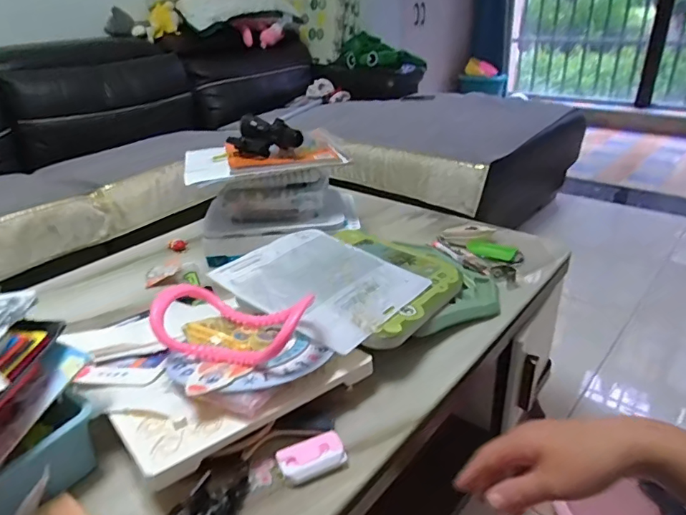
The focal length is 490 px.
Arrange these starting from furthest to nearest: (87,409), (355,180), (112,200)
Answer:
(355,180) > (112,200) > (87,409)

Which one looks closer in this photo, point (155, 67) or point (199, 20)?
point (155, 67)

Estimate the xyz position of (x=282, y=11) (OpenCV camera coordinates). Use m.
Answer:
(-0.313, -1.273, 2.549)

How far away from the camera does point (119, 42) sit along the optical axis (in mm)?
2127

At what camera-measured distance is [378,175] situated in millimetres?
1751

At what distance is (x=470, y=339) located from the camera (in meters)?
0.732

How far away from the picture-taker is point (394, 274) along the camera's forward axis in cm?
75.3

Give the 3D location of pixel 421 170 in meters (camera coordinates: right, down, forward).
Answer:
(0.261, -0.288, 1.645)

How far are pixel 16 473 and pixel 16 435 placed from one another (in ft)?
0.109

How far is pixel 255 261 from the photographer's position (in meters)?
0.735

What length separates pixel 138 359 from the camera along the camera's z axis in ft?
2.032

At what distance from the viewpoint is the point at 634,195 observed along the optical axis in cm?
224.3

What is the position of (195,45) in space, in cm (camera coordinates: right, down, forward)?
(-69.7, -100.4, 233.0)

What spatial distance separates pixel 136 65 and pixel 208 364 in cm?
183.6

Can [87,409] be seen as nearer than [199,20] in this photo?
Yes

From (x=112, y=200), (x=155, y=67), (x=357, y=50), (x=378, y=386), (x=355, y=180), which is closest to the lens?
(x=378, y=386)

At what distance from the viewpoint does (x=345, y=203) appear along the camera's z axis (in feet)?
3.399

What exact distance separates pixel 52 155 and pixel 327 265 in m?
1.549

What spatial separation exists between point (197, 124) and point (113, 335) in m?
1.889

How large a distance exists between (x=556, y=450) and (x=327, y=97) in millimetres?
2385

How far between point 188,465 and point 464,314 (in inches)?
16.85

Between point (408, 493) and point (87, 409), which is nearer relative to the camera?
point (87, 409)

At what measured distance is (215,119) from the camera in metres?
2.452
